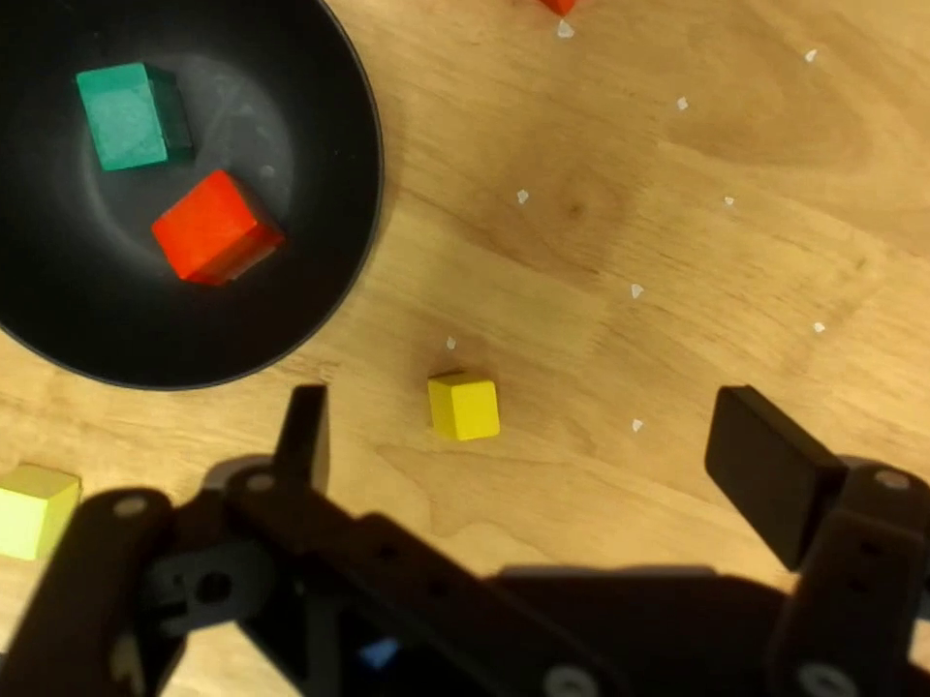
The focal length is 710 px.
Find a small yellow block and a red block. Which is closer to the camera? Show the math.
Small yellow block: at (466, 406), depth ≈ 33.4 cm
Red block: at (211, 231), depth ≈ 28.7 cm
Comparison: 28.7 < 33.4
Closer to the camera: red block
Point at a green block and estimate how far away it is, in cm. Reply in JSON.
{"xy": [126, 116], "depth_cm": 27.2}
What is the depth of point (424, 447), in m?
0.36
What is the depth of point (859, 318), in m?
0.35
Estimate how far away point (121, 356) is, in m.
0.29
